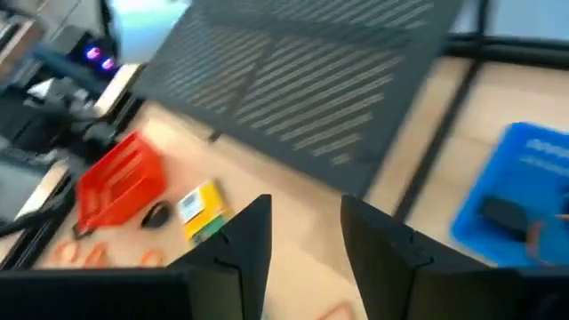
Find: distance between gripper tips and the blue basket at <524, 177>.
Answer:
About 10.4 in.
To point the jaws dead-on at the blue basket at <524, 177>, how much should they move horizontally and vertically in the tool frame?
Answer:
Right: 8.4 in and down: 2.1 in.
